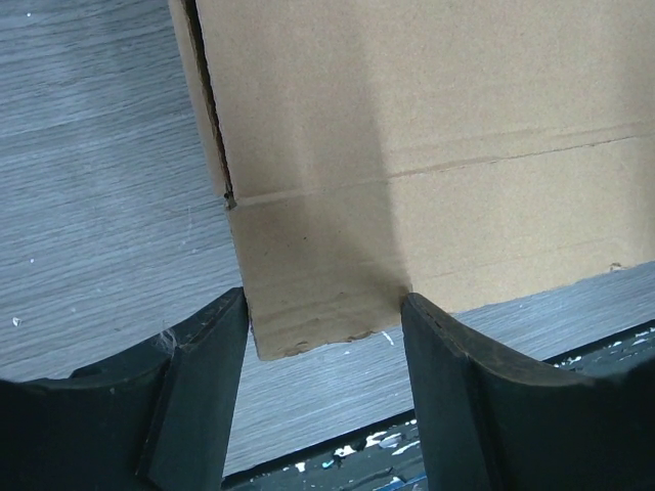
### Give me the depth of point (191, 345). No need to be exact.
0.09 m.

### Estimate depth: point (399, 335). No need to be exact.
0.26 m.

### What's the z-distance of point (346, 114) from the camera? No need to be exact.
0.13 m.

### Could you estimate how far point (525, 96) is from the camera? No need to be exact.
0.14 m.

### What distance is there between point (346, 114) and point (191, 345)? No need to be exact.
0.08 m.

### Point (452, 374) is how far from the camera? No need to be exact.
0.09 m.

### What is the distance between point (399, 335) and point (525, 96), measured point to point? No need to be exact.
0.16 m.

